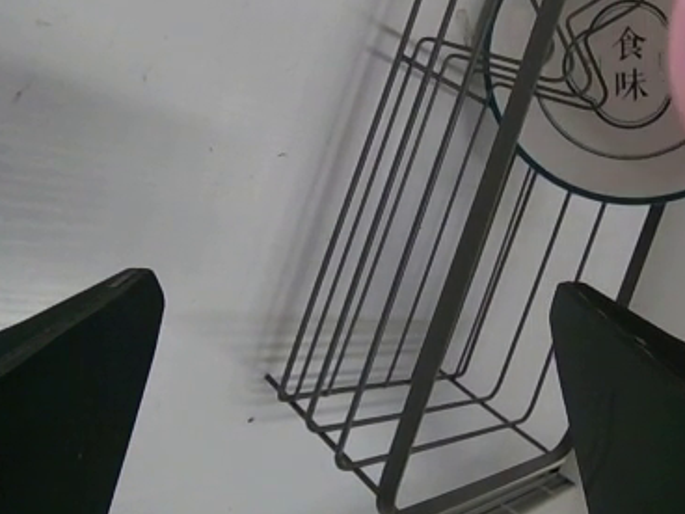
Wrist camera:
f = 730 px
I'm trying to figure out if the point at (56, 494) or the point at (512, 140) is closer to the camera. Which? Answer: Comparing how far the point at (56, 494) and the point at (512, 140) are from the camera, the nearer is the point at (56, 494).
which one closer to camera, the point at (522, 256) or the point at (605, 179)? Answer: Depth-wise, of the point at (522, 256) and the point at (605, 179), the nearer is the point at (605, 179).
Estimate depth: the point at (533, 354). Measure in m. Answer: The estimated depth of the point at (533, 354) from the camera is 0.719 m.
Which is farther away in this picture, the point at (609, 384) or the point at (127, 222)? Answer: Looking at the point at (609, 384) and the point at (127, 222), the one further back is the point at (127, 222).
